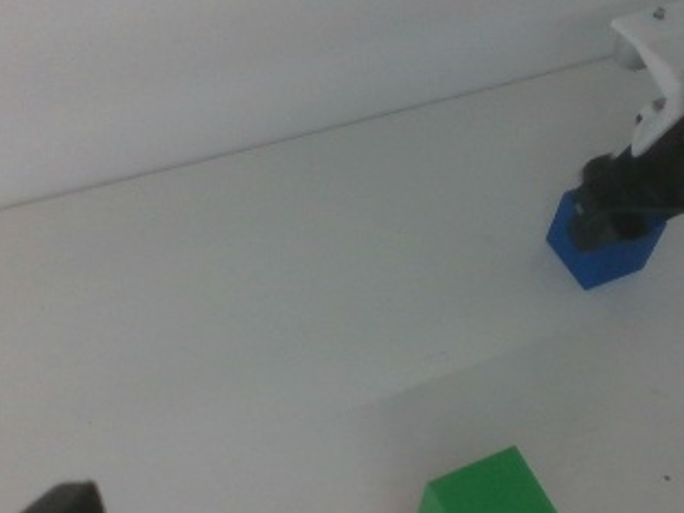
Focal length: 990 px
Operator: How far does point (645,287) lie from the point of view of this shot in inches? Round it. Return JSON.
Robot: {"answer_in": 28}
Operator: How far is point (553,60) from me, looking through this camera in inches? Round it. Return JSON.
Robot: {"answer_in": 32}
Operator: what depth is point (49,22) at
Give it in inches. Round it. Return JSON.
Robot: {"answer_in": 24}
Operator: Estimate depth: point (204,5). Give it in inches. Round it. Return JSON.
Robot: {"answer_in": 25}
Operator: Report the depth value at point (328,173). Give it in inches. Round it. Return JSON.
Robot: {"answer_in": 30}
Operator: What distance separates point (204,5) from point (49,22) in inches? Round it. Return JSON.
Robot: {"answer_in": 4}
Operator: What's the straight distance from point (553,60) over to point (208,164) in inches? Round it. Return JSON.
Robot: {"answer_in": 11}
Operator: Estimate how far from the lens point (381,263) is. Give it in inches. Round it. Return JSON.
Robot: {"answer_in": 28}
